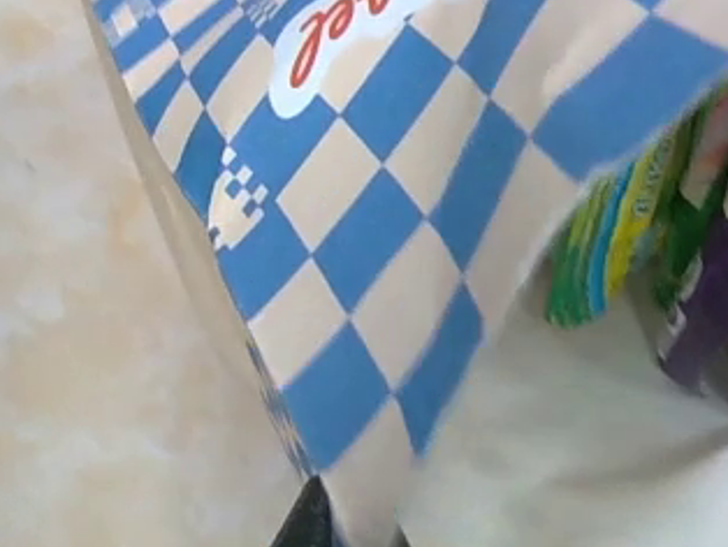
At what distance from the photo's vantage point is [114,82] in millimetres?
403

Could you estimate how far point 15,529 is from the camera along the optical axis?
315mm

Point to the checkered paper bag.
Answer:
(376, 130)

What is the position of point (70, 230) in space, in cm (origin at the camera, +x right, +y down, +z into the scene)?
(-12.1, -1.7, 37.3)

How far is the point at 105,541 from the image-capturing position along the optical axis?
31.3 cm

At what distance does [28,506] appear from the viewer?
1.045 feet

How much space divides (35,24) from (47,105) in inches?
1.83

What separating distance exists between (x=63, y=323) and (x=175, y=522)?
0.306ft

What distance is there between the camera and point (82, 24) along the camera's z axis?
0.424 metres

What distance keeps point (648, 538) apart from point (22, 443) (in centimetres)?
23.3

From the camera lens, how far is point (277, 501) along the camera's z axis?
0.322 m

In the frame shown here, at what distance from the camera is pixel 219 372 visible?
34.6cm

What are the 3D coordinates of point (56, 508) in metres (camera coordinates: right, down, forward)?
(-0.112, 0.085, 0.318)

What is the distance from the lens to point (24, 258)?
36.7 centimetres
